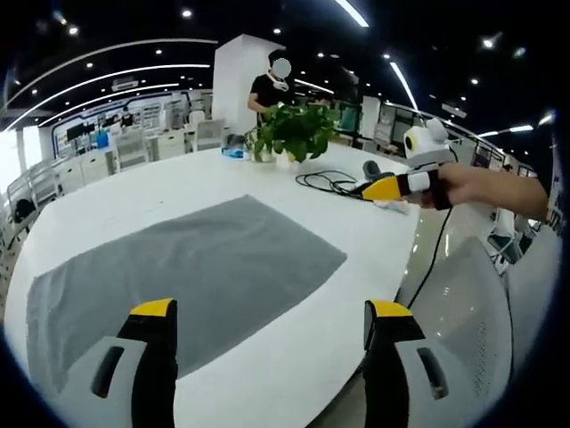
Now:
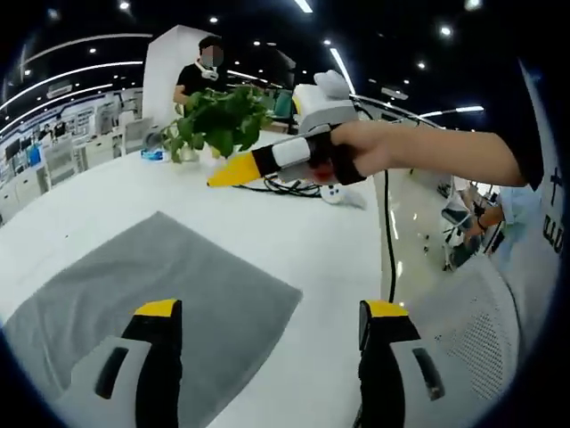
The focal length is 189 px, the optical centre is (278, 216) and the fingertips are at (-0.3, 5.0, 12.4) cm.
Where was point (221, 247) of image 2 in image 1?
[297, 222]
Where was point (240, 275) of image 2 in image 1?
[306, 240]
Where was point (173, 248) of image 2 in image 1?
[259, 218]
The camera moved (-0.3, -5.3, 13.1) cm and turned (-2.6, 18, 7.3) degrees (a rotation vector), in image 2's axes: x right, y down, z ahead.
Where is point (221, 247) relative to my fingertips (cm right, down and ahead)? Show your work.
Same point in image 1: (297, 222)
Lens distortion: small
Without the rotation = (297, 222) rotated by (2.6, -18, -7.3) degrees = (237, 215)
Parallax in y = 215 - 247 = -32 px
Pixels from centre = 215 - 216 = -1 px
Depth = (focal length × move down - pixels from centre × move ahead) / parallax = (189 × (-5.3) - (-1) × 13.1) / (-32) = (-1001.7 - (-13.1)) / (-32) = -988.6 / (-32) = 30.9 cm
Right of the camera ≈ -9.7 cm
Down from the camera ≈ 5.3 cm
From the fingertips = (right, down, depth) - fingertips = (-9.7, 5.3, 30.9) - (-0.3, 5.0, 12.4) = (-9.4, 0.3, 18.5) cm
Between the fingers? no
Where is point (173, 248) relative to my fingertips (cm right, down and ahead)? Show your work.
Same point in image 1: (259, 218)
Lens distortion: too large to triangulate
Depth by eye ≈ 28.0 cm
Right of the camera ≈ -17.7 cm
Down from the camera ≈ 5.4 cm
From the fingertips = (right, down, depth) - fingertips = (-17.7, 5.4, 28.0) - (-0.3, 5.0, 12.4) = (-17.4, 0.4, 15.6) cm
Between the fingers? no
